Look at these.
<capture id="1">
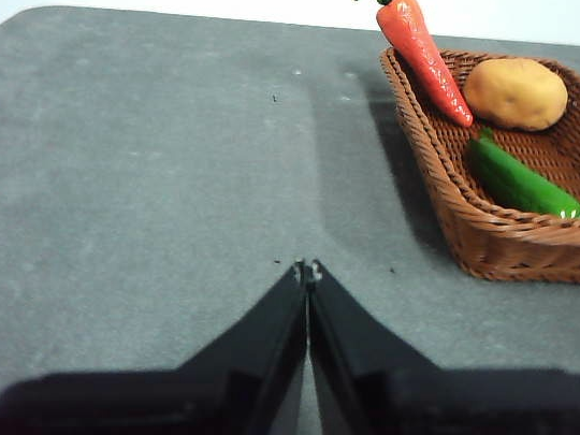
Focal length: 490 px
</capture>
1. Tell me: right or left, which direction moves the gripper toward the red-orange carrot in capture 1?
right
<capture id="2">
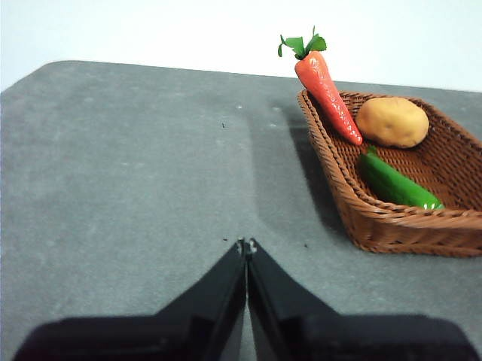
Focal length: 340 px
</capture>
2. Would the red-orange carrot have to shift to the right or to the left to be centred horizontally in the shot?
left
